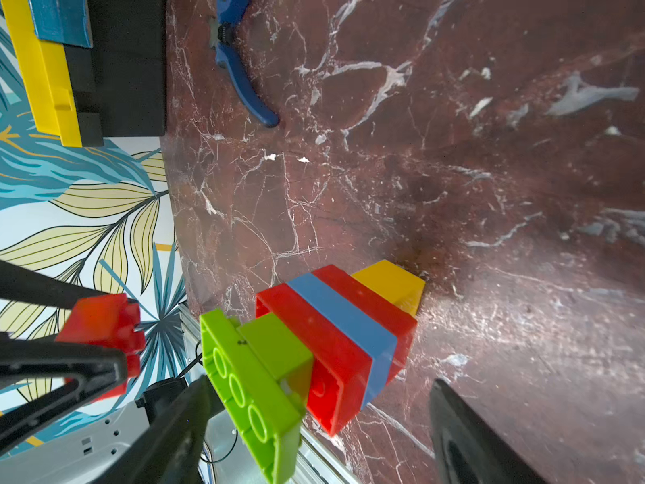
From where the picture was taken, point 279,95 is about 9.9in away.
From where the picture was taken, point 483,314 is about 6.3in away.
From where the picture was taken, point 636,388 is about 4.7in away.
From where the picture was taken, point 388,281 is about 6.8in away.
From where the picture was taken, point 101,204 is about 22.5in away.
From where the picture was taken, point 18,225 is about 19.5in away.
